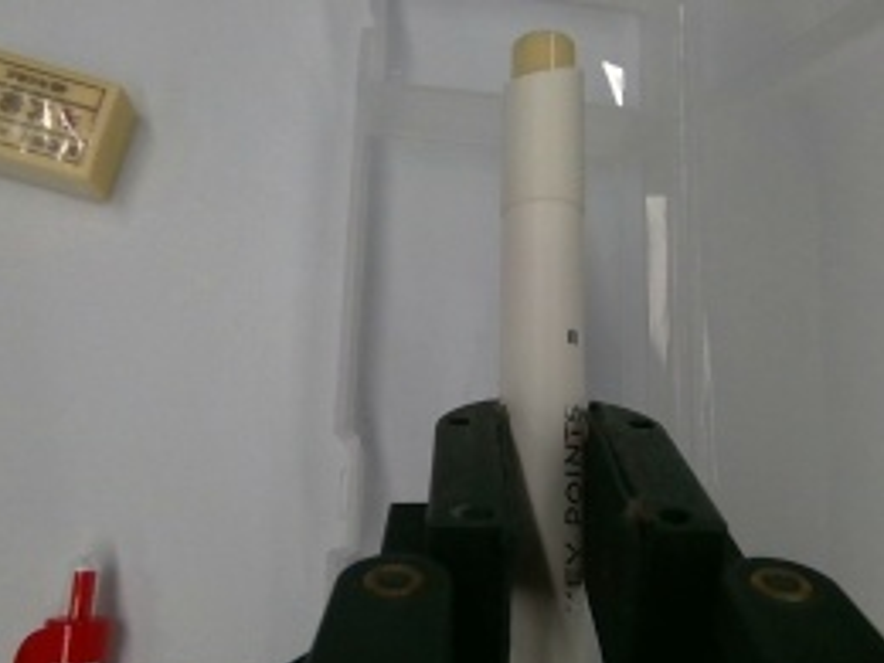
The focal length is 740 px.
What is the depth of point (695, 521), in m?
0.06
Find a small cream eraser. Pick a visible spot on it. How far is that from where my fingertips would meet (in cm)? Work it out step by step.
Where the fingertips would meet: pixel (526, 450), depth ~ 11.2 cm
Small cream eraser: pixel (32, 117), depth ~ 15.0 cm
Ahead = object depth - fingertip depth = 15.0 - 11.2 = 3.8 cm
Right of the fingertips ~ -9.8 cm
Down from the fingertips ~ -6.6 cm
Total distance = sqrt(ahead**2 + right**2 + down**2) = sqrt(3.8**2 + (-9.8)**2 + (-6.6)**2) = 12.4 cm
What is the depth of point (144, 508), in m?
0.15
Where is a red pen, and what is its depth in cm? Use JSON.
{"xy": [62, 661], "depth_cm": 13.6}
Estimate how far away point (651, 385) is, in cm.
16.9
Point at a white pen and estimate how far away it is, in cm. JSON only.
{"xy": [542, 205], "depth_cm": 9.1}
